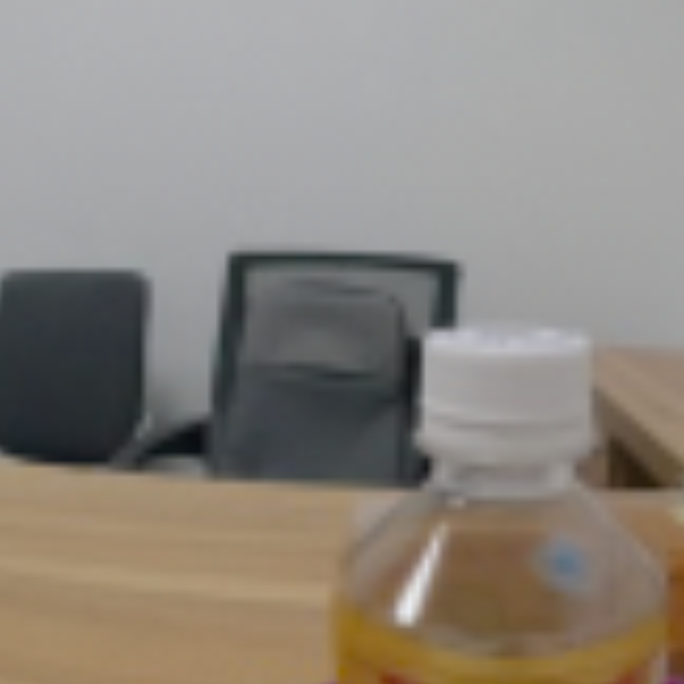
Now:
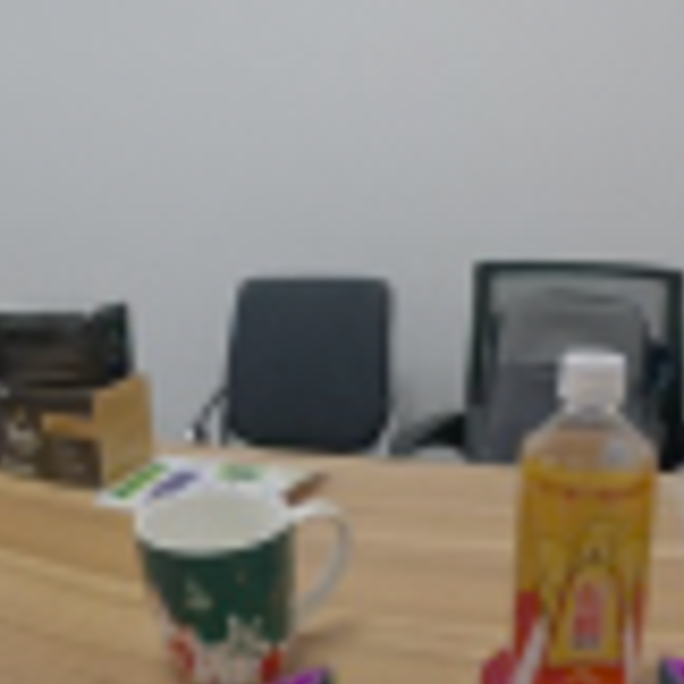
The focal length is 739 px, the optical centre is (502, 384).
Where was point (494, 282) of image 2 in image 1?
[247, 275]
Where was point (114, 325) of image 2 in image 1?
out of view
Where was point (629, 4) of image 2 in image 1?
out of view
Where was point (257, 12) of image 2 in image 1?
out of view
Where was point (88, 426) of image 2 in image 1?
out of view
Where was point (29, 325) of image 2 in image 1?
out of view
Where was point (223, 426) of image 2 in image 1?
out of view
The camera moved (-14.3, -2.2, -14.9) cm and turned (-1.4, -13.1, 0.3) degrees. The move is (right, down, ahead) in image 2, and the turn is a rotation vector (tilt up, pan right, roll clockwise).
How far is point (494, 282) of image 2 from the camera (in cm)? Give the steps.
Same point in image 1: (247, 275)
Lens distortion: too large to triangulate
Estimated depth ≈ 146.9 cm
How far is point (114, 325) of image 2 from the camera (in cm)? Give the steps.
Same point in image 1: out of view, so can't triangulate
Estimated depth ≈ 62.5 cm
